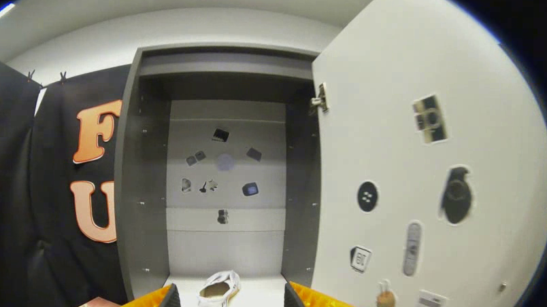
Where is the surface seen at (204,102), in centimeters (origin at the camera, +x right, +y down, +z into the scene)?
(-20.7, -18.9, 66.3)

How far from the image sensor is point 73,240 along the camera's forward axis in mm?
607

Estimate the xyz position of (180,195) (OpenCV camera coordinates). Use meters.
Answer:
(-0.259, 0.129, 0.575)

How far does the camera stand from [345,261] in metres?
0.263

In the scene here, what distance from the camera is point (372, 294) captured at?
189 millimetres

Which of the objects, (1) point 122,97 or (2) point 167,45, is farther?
(1) point 122,97

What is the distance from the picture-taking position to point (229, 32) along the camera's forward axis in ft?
3.930

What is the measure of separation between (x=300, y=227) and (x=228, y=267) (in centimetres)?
26.9

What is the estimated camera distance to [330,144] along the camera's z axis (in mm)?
357

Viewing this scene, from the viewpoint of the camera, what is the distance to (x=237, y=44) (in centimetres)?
39.5

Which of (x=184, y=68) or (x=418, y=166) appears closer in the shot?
(x=418, y=166)

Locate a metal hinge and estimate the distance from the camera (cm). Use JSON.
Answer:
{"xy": [318, 101], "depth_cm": 39.6}

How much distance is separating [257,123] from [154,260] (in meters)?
0.526

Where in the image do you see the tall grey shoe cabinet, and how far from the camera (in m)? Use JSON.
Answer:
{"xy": [142, 166], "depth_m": 0.392}

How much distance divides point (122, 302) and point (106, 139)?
0.849 m

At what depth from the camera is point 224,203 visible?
59.5cm

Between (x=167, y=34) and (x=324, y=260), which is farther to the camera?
(x=167, y=34)

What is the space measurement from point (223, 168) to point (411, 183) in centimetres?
51.9

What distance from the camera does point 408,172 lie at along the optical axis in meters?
0.189
